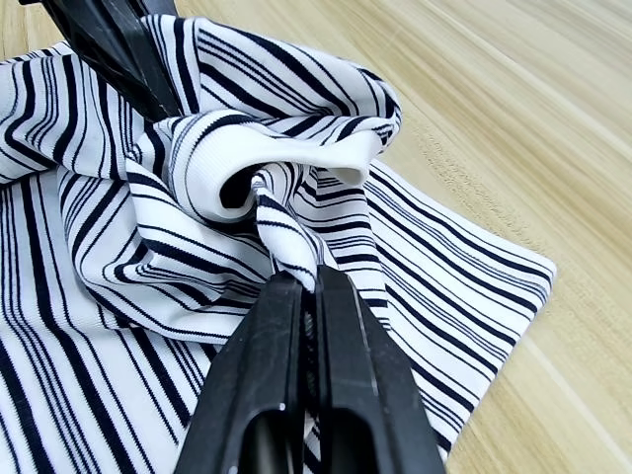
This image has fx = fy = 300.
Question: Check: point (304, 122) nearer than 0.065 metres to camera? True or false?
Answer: False.

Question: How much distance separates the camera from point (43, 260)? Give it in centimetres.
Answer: It's about 11.7 centimetres away.

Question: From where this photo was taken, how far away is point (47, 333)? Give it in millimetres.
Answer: 103 millimetres or so.

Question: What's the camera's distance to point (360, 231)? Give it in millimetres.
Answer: 137 millimetres from the camera.

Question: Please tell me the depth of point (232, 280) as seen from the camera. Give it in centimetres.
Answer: It's roughly 10.5 centimetres from the lens.

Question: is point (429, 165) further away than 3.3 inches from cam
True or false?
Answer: True.

